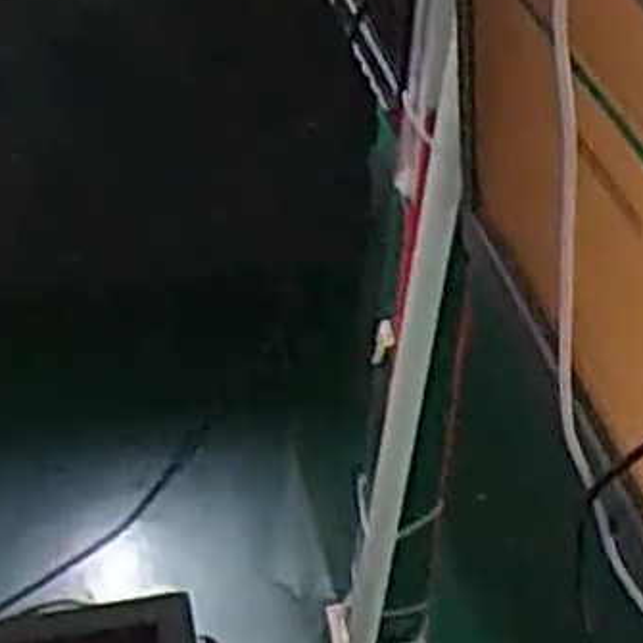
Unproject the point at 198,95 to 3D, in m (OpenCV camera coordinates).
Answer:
(-0.108, -0.201, 1.194)

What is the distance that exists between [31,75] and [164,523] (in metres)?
0.411

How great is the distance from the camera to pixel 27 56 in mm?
1208

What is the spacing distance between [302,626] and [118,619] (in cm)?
36.4

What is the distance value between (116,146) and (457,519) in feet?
1.610

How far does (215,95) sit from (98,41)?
11.2 cm

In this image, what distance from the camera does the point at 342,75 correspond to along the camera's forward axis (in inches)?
45.73

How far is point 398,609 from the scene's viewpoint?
0.976 meters

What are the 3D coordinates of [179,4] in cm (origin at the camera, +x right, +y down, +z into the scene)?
(-12.4, -27.8, 118.1)

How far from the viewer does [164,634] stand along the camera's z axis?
28.97 inches

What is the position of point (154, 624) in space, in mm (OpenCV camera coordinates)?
(-88, 161, 735)

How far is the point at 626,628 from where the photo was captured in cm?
94.3

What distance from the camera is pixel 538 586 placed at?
95.5 cm

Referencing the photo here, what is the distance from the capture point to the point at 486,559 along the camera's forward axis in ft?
3.141

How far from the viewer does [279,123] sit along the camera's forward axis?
3.876ft

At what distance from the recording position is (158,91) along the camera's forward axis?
1199 mm
